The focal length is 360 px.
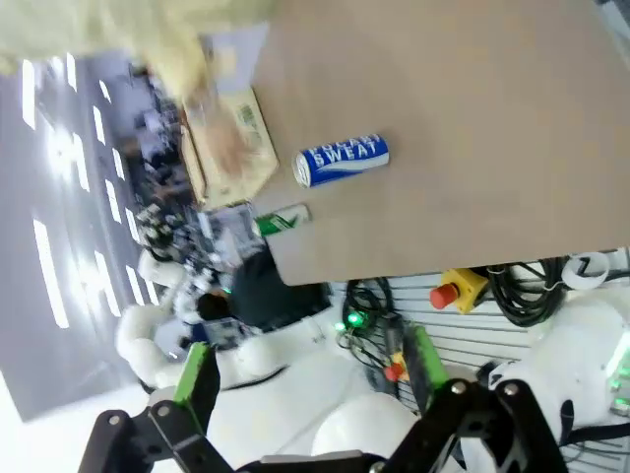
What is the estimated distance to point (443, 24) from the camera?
1.074ft

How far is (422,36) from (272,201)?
0.787 metres

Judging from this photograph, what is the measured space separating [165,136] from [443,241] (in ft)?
21.343

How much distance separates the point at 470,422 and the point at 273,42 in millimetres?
829

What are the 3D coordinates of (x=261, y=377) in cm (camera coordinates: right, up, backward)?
(-15.6, -39.4, -98.7)

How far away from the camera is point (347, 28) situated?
0.478m

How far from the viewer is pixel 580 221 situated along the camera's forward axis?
0.267 metres

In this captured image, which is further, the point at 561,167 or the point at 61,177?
the point at 61,177

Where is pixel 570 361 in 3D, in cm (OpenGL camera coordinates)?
(29.0, -13.3, -31.3)

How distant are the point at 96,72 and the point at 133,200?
8.558ft

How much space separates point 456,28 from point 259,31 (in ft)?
2.065

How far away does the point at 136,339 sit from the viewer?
98.0 cm

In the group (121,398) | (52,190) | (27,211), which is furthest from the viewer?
(52,190)

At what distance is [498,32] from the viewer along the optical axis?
0.271m

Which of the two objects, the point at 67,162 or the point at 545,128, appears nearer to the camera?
the point at 545,128

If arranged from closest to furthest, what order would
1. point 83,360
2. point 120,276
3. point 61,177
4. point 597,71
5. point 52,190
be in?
1. point 597,71
2. point 83,360
3. point 52,190
4. point 61,177
5. point 120,276

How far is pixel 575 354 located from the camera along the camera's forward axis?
12.47 inches

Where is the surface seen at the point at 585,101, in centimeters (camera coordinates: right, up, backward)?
(23.1, 12.2, -22.3)

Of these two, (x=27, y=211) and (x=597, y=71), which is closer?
(x=597, y=71)

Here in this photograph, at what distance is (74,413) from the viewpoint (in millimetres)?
1548

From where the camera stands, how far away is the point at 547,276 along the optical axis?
0.429m

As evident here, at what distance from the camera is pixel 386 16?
39.8cm

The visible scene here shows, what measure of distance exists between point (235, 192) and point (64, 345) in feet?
8.850
